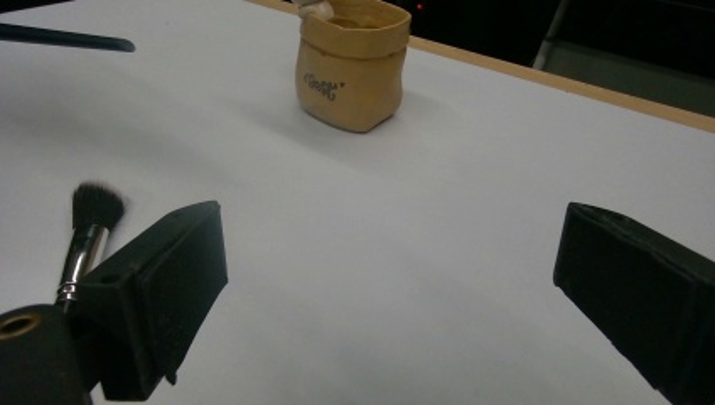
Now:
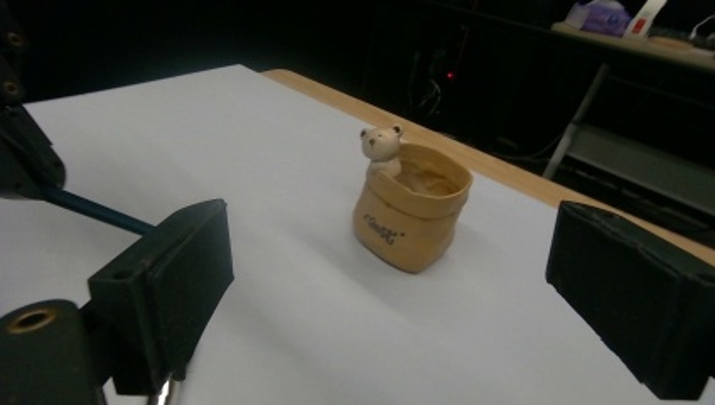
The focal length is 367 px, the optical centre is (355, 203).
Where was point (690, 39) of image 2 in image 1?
out of view
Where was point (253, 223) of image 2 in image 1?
[193, 107]
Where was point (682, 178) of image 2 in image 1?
[656, 84]
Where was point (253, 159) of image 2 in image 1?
[193, 57]
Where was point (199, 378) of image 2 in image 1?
[132, 231]
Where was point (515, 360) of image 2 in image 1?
[466, 192]
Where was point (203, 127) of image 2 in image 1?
[137, 34]
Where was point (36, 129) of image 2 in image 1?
moved
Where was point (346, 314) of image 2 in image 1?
[291, 170]
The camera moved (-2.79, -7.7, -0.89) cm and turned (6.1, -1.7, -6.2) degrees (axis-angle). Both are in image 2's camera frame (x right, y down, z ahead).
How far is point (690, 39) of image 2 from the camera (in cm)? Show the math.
In image 1: out of view, so can't triangulate
Depth ~ 104.6 cm
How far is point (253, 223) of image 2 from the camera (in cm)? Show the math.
In image 1: (193, 107)
Lens distortion: small
Corrected for the turn = (193, 107) rotated by (-6.1, 1.7, 6.2) degrees = (218, 133)
Shift in y = 133 - 223 = -90 px
Pixels from centre = 133 - 203 = -70 px
Depth = (focal length * move down - pixels from centre * move ahead) / shift = (367 * (-7.7) - (-70) * (-0.89)) / (-90) = (-2825.9 - 62.3) / (-90) = -2888.2 / (-90) = 32.1 cm
